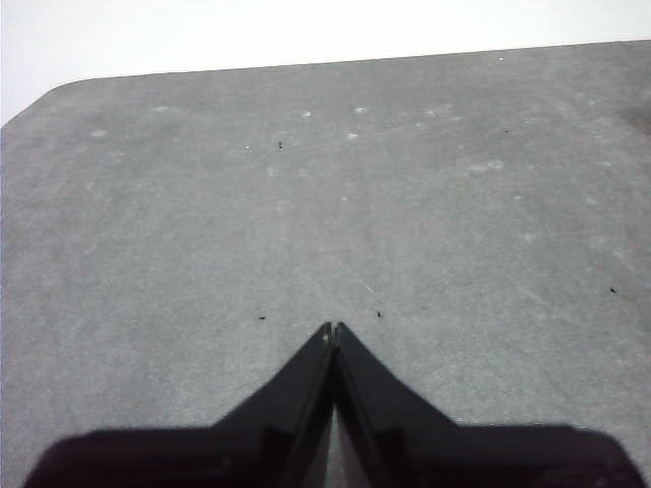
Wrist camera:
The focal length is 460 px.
How much farther away does the spot at (x=60, y=158) sit than the spot at (x=578, y=175)? 0.080 m
the depth at the spot at (x=44, y=95)? 0.680 m
What distance is the spot at (x=38, y=332) from the camera at? 0.281 m
